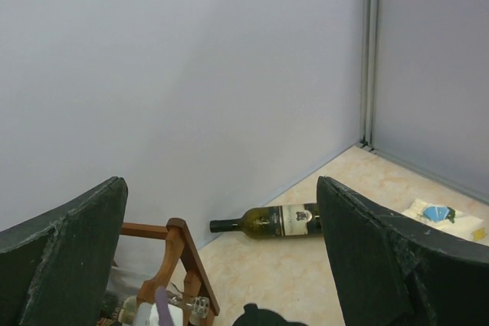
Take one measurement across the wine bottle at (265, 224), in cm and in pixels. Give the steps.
Actual span ≈ 6.7 cm
Edges: (264, 207), (266, 237)
Span in the image = √((266 - 264)² + (237 - 207)²) = 30 px
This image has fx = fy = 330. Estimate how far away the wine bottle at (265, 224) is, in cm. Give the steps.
Depth = focal length × actual span / span in the image = 330 × 6.7 / 30 = 73.7 cm
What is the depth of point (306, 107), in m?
0.851
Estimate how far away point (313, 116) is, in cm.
87.8
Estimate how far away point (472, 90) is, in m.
0.723
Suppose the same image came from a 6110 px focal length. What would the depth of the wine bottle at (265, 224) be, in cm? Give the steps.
Depth = focal length × actual span / span in the image = 6110 × 6.7 / 30 = 1364.6 cm
